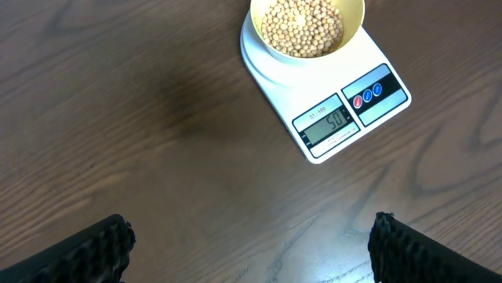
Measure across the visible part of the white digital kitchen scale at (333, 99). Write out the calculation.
Real size ≈ 15.2 cm
Opposite edges: (268, 99), (367, 34)
Size in the image = √((367 - 268)² + (99 - 34)²) = 118 px
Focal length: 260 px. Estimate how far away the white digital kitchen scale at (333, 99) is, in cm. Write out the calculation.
Depth = focal length · real size / size in the image = 260 · 15.2 / 118 = 33.5 cm
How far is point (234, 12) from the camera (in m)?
0.36
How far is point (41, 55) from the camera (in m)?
0.37
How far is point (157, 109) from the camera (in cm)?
34.3
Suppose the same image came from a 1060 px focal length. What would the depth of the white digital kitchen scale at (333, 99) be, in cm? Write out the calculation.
Depth = focal length · real size / size in the image = 1060 · 15.2 / 118 = 136.5 cm
